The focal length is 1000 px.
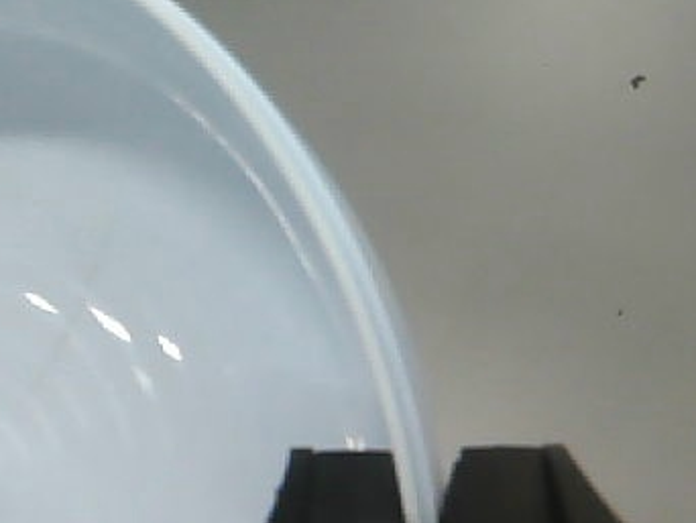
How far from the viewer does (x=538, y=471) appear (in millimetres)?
100

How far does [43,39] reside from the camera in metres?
0.141

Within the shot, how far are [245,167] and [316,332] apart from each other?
0.078ft

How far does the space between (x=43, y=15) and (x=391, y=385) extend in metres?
0.071

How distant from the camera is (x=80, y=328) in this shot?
15.1cm

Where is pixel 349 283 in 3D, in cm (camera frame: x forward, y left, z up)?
(10.9, 0.0, -0.2)

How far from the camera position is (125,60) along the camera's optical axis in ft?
0.442

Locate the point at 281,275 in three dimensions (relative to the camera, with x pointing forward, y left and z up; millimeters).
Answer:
(137, 9, -2)

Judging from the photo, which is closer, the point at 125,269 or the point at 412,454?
the point at 412,454

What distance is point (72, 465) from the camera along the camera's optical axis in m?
0.152

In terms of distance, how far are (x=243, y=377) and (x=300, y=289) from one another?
1.5 centimetres

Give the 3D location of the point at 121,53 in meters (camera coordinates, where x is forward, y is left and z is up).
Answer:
(0.135, 0.030, 0.027)

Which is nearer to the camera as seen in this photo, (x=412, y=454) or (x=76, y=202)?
(x=412, y=454)

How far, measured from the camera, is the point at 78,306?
15.1 centimetres

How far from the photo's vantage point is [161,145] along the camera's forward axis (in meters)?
0.140

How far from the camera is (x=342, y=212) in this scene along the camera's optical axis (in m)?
0.111

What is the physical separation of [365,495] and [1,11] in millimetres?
87

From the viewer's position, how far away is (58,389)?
0.153 metres

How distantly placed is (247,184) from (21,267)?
1.64 inches
